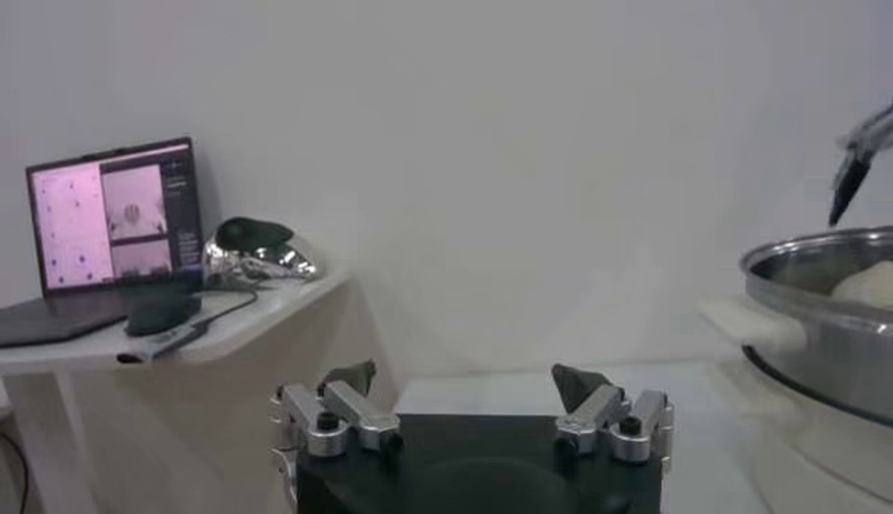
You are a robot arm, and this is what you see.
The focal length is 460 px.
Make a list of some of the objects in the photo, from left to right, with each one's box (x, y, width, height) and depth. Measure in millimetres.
black laptop: [0, 138, 202, 208]; 825 mm
black computer mouse: [124, 295, 77, 42]; 534 mm
shiny silver object: [202, 235, 120, 46]; 743 mm
shiny silver object: [740, 226, 153, 200]; 283 mm

